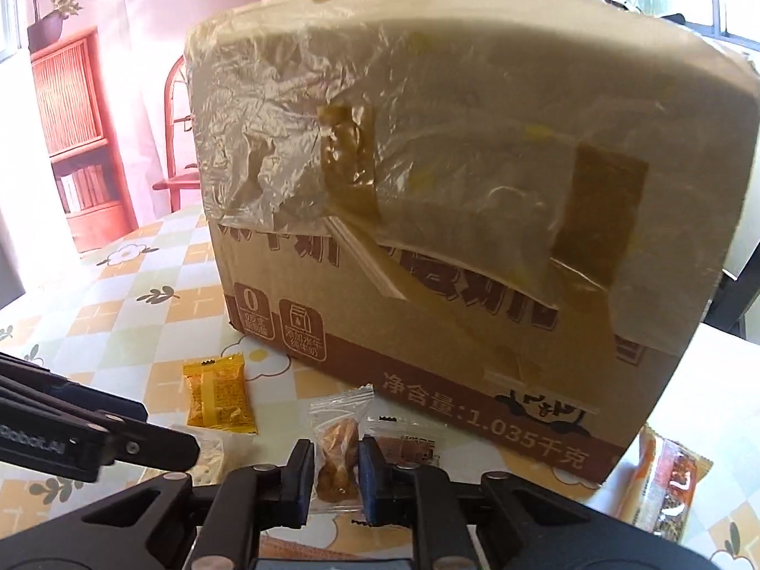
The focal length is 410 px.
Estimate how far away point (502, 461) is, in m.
0.21
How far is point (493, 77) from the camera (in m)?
0.11
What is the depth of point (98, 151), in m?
0.77
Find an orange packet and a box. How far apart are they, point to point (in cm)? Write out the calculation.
Orange packet: at (217, 390), depth ≈ 25.5 cm
Box: at (474, 201), depth ≈ 14.9 cm
Gap across the image ≈ 15.5 cm
Depth gap = 25.5 - 14.9 = 10.6 cm
Total distance = √(gap across the image² + depth gap²) = √(15.5² + 10.6²) = 18.8 cm
